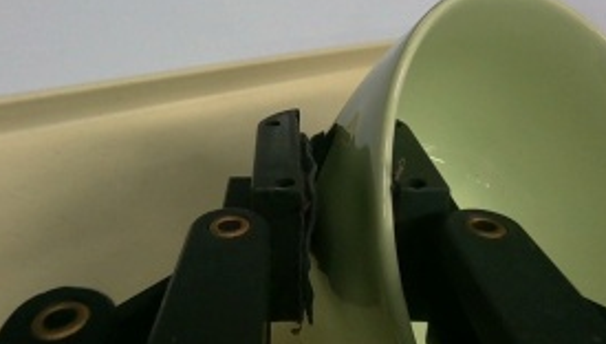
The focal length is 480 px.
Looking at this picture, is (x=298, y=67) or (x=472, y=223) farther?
(x=298, y=67)

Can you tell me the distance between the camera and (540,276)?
0.06 m

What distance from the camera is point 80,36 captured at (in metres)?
0.19

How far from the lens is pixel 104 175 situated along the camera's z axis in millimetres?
168

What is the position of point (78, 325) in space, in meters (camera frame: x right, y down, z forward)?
(-0.028, 0.019, 0.059)

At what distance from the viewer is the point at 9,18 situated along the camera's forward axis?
0.18 meters

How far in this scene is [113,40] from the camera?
198mm

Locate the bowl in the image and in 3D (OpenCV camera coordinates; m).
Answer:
[545, 137], at (0.091, -0.013, 0.182)

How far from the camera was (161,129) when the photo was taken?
186 millimetres

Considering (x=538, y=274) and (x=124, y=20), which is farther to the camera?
(x=124, y=20)

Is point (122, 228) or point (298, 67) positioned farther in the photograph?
point (298, 67)

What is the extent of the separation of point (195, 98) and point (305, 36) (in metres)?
0.08

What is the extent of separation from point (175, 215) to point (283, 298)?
10.4cm

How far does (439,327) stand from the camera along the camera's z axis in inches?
2.94

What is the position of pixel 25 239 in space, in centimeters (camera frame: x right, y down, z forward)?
(-8.8, 2.1, 14.9)

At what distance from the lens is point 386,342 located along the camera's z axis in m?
0.08

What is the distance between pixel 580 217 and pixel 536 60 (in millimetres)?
61

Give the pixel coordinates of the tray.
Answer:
(38, 159)

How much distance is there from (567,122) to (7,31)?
216mm
